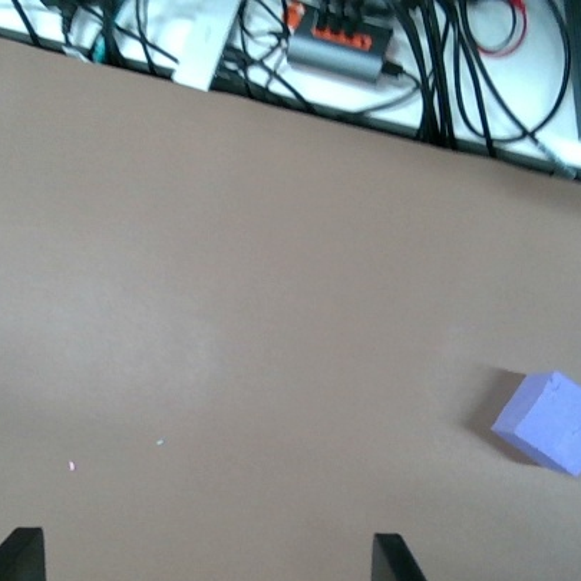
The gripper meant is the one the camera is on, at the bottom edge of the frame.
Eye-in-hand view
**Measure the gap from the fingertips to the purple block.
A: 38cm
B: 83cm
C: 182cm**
A

